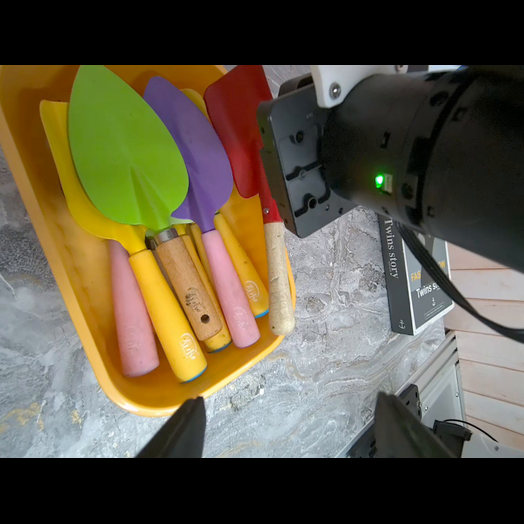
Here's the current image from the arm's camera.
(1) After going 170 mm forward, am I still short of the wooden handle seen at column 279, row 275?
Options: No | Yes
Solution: No
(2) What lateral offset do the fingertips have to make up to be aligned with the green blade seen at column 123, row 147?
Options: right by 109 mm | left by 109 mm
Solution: left by 109 mm
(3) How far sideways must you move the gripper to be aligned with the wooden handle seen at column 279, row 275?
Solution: Left by 9 mm
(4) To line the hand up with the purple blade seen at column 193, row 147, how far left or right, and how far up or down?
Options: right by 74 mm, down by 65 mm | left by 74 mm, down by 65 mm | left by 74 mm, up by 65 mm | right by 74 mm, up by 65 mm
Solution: left by 74 mm, up by 65 mm
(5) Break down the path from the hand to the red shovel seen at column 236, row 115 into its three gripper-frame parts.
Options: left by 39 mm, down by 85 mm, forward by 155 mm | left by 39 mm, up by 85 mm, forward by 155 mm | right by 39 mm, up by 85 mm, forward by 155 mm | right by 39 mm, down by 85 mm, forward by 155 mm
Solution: left by 39 mm, up by 85 mm, forward by 155 mm
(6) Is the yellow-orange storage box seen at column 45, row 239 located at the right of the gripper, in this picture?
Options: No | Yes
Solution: No
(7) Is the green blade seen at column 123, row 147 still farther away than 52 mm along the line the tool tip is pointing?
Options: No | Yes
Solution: Yes
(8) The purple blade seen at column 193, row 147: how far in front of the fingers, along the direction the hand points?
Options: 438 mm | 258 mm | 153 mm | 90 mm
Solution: 153 mm
